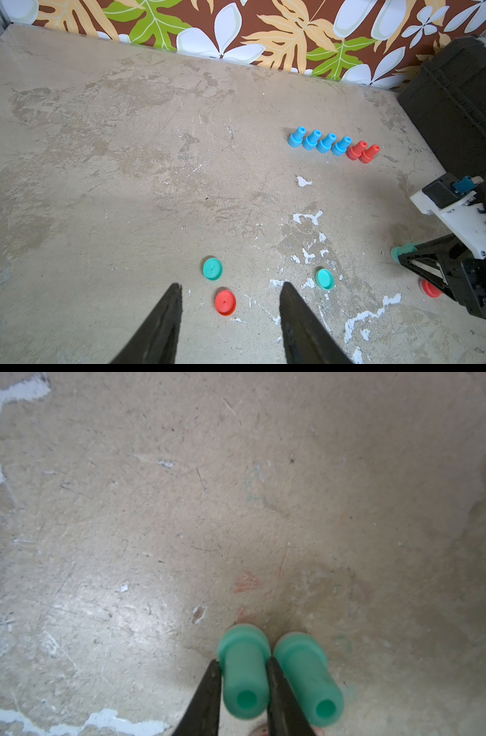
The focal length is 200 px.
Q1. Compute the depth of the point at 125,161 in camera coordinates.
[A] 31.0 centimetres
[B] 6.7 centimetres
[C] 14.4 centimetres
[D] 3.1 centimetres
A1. A

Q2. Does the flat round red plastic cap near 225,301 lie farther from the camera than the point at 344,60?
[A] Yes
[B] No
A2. B

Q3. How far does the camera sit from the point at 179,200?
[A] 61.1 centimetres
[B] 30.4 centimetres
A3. B

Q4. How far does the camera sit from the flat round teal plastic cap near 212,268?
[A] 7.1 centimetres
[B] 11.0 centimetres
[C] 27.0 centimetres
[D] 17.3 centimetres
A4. C

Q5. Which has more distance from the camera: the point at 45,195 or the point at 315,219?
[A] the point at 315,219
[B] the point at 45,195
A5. A

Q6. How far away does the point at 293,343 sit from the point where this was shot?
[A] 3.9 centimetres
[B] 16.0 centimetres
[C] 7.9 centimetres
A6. C

